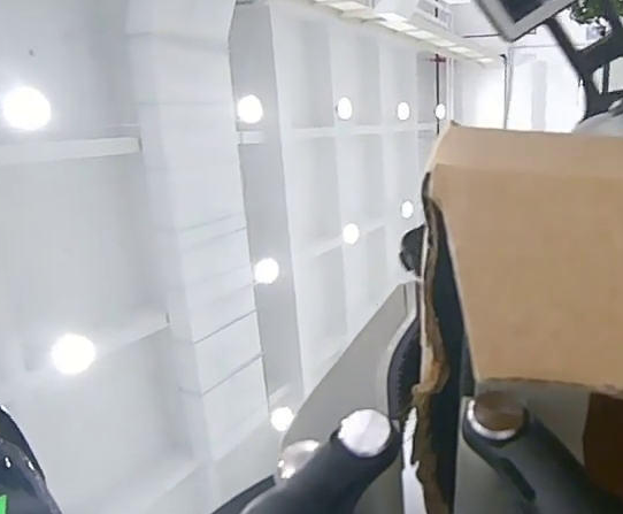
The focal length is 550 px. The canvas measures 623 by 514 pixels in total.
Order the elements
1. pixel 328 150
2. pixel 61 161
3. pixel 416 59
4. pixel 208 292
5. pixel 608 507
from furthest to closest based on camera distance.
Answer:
pixel 416 59
pixel 328 150
pixel 208 292
pixel 61 161
pixel 608 507

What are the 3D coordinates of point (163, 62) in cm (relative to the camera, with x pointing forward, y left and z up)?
(459.0, 110.9, 150.4)

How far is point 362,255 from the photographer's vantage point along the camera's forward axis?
19.925ft

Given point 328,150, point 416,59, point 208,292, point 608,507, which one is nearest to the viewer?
point 608,507

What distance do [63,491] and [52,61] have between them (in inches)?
119.16

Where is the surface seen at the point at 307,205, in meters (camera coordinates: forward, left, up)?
(5.421, 0.035, 0.523)

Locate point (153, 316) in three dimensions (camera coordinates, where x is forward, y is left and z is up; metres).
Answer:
(4.806, 1.242, -0.459)

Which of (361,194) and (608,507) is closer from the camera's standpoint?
(608,507)

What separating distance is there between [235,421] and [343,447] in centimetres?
521.1

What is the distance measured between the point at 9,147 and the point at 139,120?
37.16 inches

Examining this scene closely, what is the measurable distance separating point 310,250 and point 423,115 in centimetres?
256.0

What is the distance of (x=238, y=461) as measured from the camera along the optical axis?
5.094 metres

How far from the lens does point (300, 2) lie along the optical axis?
4927 mm

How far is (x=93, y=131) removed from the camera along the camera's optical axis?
14.795ft

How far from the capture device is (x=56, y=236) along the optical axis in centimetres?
435.9

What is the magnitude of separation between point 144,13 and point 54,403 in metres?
2.911

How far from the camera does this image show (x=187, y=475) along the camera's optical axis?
191.20 inches

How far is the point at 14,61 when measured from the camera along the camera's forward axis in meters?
4.120

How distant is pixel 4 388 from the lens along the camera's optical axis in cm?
408.0

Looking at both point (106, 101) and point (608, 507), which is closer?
point (608, 507)

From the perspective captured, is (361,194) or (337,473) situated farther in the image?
(361,194)

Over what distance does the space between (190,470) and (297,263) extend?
198.3 cm

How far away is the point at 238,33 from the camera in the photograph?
16.921ft
